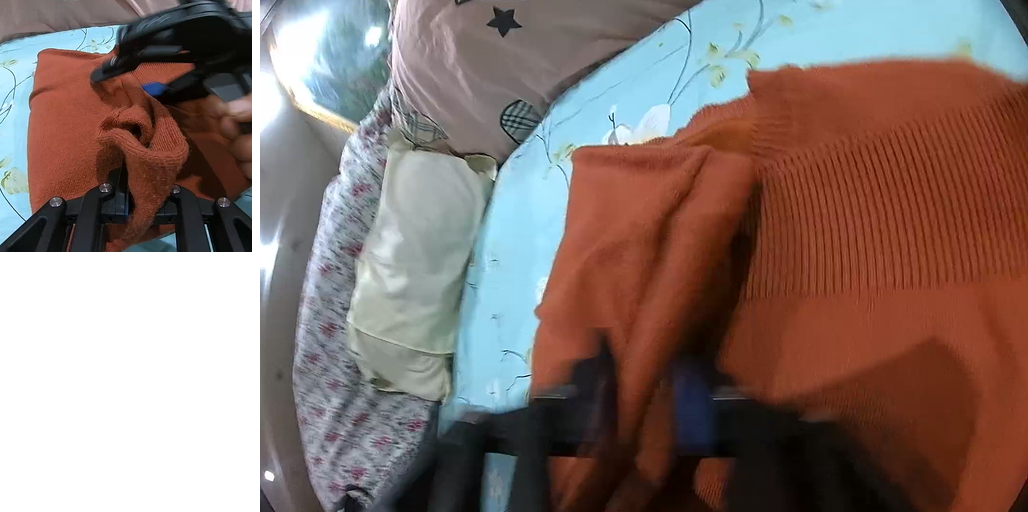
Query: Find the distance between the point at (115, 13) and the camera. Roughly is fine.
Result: 14 in
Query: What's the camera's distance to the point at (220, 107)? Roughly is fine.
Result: 4 in
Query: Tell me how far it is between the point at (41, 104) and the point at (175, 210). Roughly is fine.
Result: 6 in
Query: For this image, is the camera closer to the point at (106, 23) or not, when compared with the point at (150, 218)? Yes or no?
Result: no
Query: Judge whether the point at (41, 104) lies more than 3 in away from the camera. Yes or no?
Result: yes
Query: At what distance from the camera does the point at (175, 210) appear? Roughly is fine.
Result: 3 in
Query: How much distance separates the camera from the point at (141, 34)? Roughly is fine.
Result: 4 in
